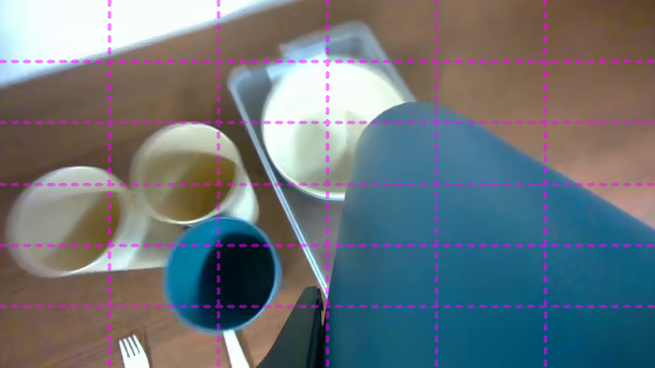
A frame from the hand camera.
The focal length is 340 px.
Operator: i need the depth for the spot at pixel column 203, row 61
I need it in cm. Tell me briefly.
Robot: Close to 51.9cm.
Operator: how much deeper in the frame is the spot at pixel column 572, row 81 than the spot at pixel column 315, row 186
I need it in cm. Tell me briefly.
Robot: That's about 12.6cm.
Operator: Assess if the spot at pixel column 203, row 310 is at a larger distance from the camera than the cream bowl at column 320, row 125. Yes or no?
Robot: no
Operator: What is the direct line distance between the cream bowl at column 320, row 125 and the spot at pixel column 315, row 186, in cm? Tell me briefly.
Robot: I'd say 10.3cm.
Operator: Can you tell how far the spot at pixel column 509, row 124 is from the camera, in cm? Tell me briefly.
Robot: The spot at pixel column 509, row 124 sits about 50.1cm away.
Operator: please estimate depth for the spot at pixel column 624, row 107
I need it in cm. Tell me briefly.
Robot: That's 51.4cm.
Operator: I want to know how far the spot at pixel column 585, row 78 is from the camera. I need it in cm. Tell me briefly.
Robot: 52.6cm from the camera.
